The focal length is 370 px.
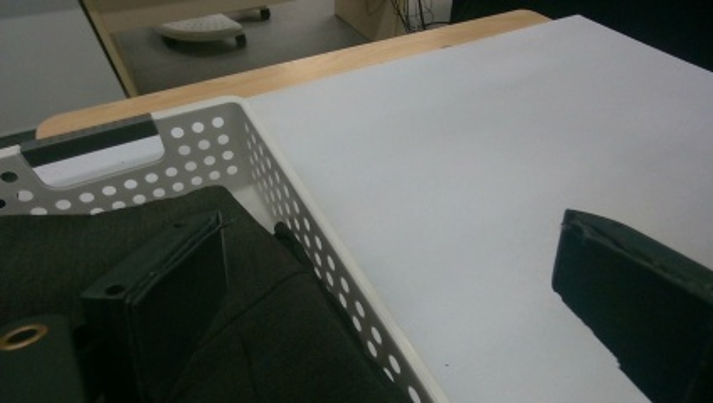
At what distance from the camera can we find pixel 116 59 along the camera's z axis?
124.5 centimetres

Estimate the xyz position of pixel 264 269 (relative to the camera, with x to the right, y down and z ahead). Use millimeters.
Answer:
(-51, 38, 204)

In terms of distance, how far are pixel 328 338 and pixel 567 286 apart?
0.111 meters

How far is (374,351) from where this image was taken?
182 millimetres

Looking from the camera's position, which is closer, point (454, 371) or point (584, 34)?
point (454, 371)

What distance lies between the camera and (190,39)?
1719 mm

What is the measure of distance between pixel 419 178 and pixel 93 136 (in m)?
0.257

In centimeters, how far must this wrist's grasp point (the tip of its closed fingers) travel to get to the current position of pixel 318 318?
8.4

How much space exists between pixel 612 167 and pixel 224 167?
0.371 m

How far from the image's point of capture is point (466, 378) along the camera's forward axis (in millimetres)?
224

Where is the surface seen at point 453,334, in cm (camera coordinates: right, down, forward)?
(6.4, 8.9, 24.3)

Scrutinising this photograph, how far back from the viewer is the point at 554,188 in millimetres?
339

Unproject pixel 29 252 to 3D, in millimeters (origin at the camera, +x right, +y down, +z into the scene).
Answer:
(-167, 26, 185)

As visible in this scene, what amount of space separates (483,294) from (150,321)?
243 mm

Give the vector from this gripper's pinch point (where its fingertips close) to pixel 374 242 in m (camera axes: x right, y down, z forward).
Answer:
(0.004, 0.025, 0.179)

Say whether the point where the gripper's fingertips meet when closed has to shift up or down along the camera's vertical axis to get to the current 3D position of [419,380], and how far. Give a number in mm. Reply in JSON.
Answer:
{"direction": "down", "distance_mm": 64}

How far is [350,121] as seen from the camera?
400 mm

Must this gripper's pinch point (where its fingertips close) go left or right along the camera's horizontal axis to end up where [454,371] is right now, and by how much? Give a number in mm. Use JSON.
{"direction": "right", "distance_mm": 52}

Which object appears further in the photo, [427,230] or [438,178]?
[438,178]

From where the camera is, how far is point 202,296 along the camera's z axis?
8.1 centimetres

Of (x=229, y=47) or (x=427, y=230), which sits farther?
(x=229, y=47)

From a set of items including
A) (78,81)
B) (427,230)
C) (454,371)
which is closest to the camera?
(454,371)

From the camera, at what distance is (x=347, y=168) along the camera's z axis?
0.349 meters

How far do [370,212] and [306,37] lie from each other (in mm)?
1823

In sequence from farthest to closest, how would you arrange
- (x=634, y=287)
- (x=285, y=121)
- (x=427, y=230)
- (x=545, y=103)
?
(x=545, y=103) > (x=285, y=121) > (x=427, y=230) > (x=634, y=287)

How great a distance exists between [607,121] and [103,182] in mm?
501

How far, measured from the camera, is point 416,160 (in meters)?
0.360
